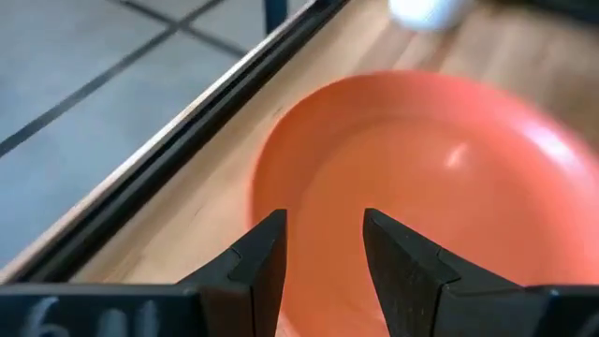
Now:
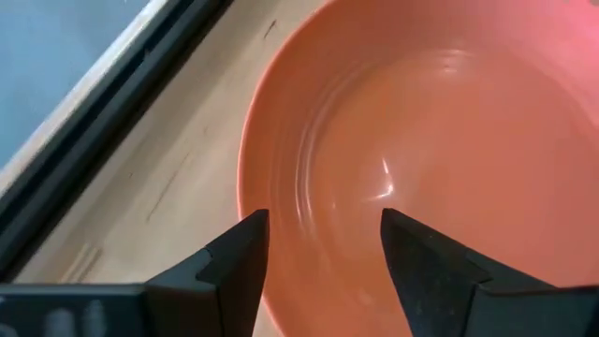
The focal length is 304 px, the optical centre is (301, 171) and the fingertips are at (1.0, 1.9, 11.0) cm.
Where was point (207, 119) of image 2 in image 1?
[228, 168]
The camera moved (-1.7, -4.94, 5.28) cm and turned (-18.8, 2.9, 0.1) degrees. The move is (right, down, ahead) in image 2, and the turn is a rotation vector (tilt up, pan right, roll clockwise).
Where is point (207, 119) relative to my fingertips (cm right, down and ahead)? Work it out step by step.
In image 1: (228, 168)
Lens distortion: small
With the camera's turn undone = (228, 168) rotated by (18.8, -2.9, -0.1) degrees = (206, 63)
Parallax in y = 63 - 119 = -56 px
Pixels from centre = 63 - 171 = -108 px
Depth = (focal length × move down - pixels from centre × move ahead) / parallax = (304 × (-4.94) - (-108) × 5.28) / (-56) = (-1501.76 - (-570.24)) / (-56) = -931.52 / (-56) = 16.6 cm
Right of the camera = (x - centre x) × depth / focal length = (207 - 301) × 16.6 / 304 = -5.1 cm
Down from the camera = (y - centre y) × depth / focal length = (119 - 171) × 16.6 / 304 = -2.8 cm
Offset = (right, down, depth) - fingertips = (-5.1, -2.8, 16.6) - (1.0, 1.9, 11.0) = (-6.1, -4.7, 5.6) cm
Between the fingers? no
